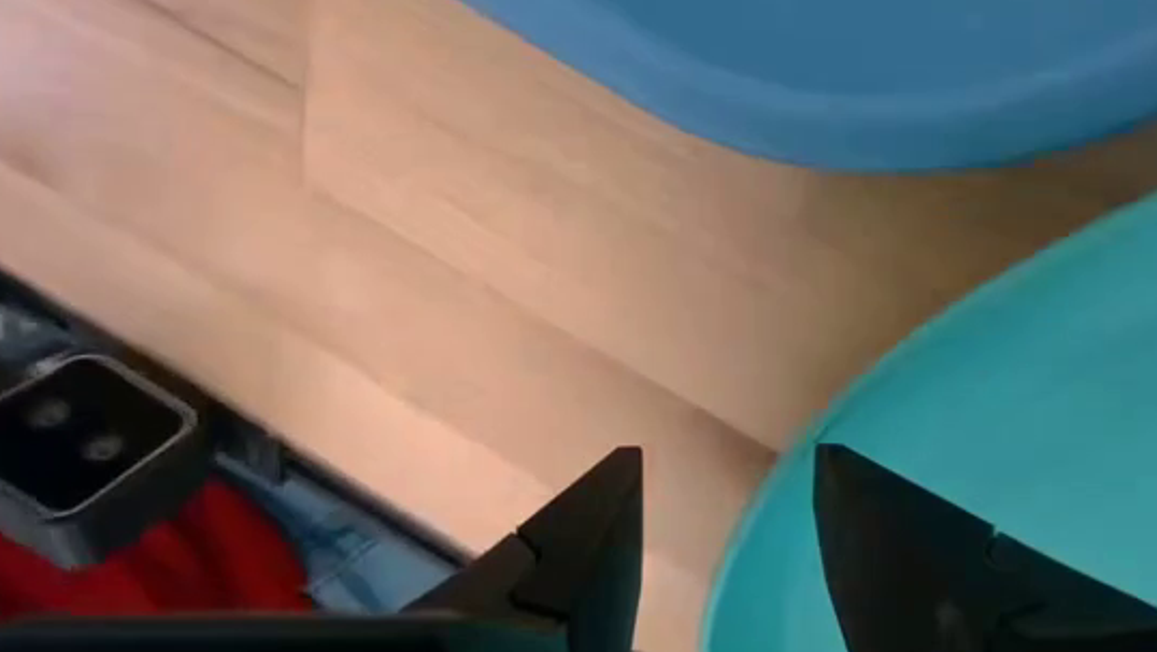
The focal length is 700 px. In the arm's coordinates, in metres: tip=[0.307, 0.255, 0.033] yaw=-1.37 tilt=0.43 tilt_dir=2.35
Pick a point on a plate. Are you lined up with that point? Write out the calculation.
Plate: pixel (1087, 457)
Spot straight below the gripper: (778, 355)
Error right in the picture ≈ 0.055 m
Error up in the picture ≈ -0.004 m
Picture right, in the arm's axes = (cos(yaw), sin(yaw)) = (cos(-1.37), sin(-1.37)) = (0.199, -0.980)
Picture up, in the arm's axes = (-sin(yaw), cos(yaw)) = (0.980, 0.199)
Move = error right * picture right + error up * picture up = 0.055 * (0.199, -0.980) + (-0.004) * (0.980, 0.199) = (0.007, -0.055) m
Goal = tip + move = (0.307, 0.255) + (0.007, -0.055) = (0.314, 0.200) m
Distance to move = sqrt(0.007^2 + (-0.055)^2) = 0.055 m
Lined up (within 0.02 m)? 0.055 >= 0.02, so no
